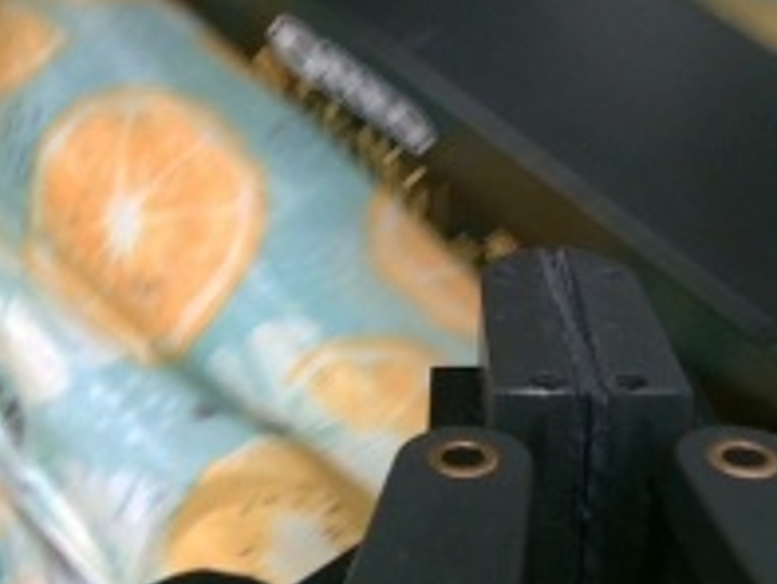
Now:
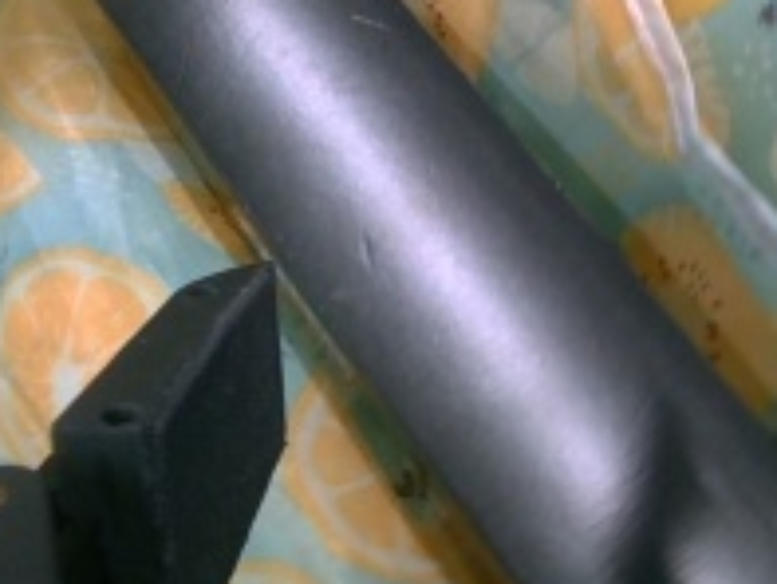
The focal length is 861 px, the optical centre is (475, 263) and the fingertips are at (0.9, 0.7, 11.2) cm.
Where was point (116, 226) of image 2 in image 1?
[153, 66]
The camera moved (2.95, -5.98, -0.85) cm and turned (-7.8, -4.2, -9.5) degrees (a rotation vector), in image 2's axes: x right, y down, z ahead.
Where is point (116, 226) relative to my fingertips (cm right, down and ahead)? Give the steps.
Match in image 1: (153, 66)
Lens distortion: small
Without the rotation = (153, 66) rotated by (7.8, 4.2, 9.5) degrees = (257, -103)
Disparity in y = -103 − 226 = -329 px
Pixels from centre = -103 − 263 = -366 px
Depth = (focal length × move down − pixels from centre × move ahead) ÷ disparity = (861 × (-5.98) − (-366) × (-0.85)) ÷ (-329) = (-5148.78 − 311.1) ÷ (-329) = -5459.88 ÷ (-329) = 16.6 cm
Right of the camera = (x − centre x) × depth ÷ focal length = (116 − 475) × 16.6 ÷ 861 = -6.9 cm
Down from the camera = (y − centre y) × depth ÷ focal length = (226 − 263) × 16.6 ÷ 861 = -0.7 cm
Offset = (right, down, depth) − fingertips = (-6.9, -0.7, 16.6) − (0.9, 0.7, 11.2) = (-7.8, -1.4, 5.4) cm
Is that point where the fingertips would close? no
